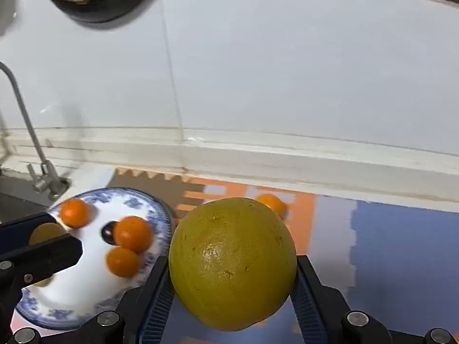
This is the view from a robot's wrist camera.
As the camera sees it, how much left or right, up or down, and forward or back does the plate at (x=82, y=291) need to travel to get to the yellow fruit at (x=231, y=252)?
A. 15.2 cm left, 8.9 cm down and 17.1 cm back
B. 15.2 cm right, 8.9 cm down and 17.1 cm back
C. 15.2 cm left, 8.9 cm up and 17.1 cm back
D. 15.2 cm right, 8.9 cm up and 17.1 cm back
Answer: D.
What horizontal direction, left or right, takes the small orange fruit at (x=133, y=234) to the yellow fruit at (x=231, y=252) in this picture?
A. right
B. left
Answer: A.
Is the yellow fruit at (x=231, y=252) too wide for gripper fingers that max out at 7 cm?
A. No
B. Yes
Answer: A.
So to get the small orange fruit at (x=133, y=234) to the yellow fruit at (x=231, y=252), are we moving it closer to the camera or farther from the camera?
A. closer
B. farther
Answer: A.
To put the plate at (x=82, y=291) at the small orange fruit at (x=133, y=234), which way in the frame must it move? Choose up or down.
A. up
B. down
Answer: A.
